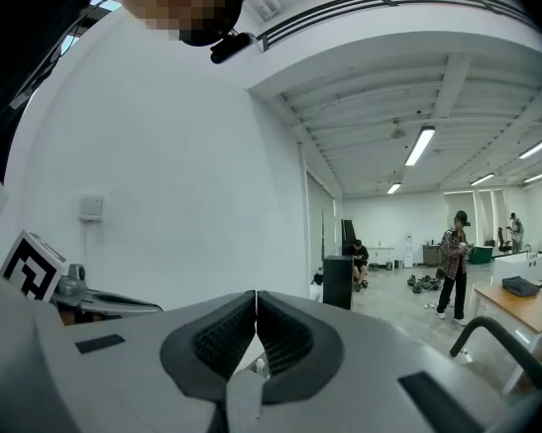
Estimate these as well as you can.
Question: I need to know which is nearer the camera, the black bin near column 337, row 281 or point column 361, row 284.
Answer: black bin near column 337, row 281

Question: Measure how far the black bin near column 337, row 281 and point column 203, row 240 are from each other. In m, please. Just the number.
Answer: 1.91

Question: Depth to point column 386, row 206, please. In m, please. Just the number.
Answer: 4.56

Question: I need to know which is nearer the camera, point column 369, row 274 or point column 141, row 260.
Answer: point column 141, row 260

Question: I wonder if point column 203, row 240 is further away from the camera than point column 374, row 218. Reply YES or NO.
Answer: NO

Question: Estimate the real-world distance between point column 369, row 274 and point column 374, row 218. In m, please. Just the number.
Answer: 1.92

